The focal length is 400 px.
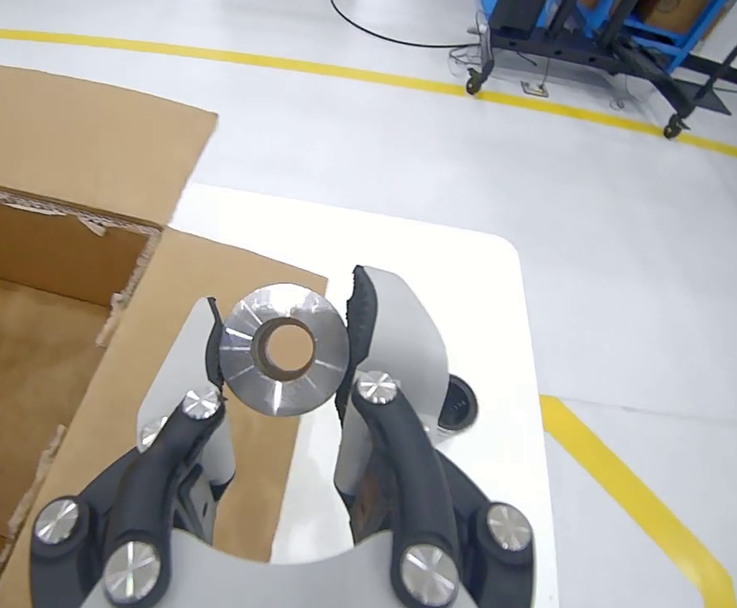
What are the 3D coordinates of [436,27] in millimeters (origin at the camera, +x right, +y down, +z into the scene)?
(381, -1559, 2237)

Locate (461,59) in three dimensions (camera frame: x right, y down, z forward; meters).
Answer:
(0.475, -1.271, 2.088)

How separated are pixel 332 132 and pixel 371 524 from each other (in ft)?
5.527

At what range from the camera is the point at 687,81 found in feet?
7.880

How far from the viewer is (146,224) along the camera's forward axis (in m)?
0.252

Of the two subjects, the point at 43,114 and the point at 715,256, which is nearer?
the point at 43,114

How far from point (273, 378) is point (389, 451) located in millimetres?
47

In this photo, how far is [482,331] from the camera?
0.459 metres

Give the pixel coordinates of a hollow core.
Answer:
(283,359)

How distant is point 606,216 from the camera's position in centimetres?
161.7

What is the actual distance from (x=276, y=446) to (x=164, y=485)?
15.0 cm

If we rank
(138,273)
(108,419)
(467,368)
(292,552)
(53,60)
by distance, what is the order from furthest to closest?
(53,60), (467,368), (292,552), (138,273), (108,419)

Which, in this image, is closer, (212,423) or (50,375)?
(212,423)

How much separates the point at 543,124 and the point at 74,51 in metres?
2.193

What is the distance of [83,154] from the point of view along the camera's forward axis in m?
0.257

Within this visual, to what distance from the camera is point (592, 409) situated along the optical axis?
3.748 ft

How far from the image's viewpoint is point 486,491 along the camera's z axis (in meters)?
0.375

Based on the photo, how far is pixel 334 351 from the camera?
0.107m
